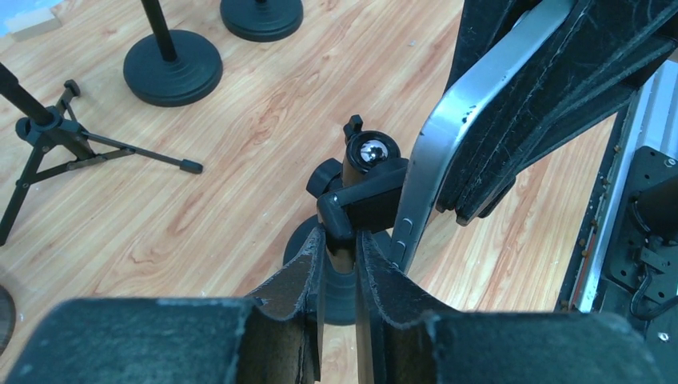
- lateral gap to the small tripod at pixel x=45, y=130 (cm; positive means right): -25.3
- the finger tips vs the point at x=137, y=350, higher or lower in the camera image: higher
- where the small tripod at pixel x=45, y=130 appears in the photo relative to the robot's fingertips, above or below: above
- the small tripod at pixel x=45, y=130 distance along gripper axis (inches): 5.7
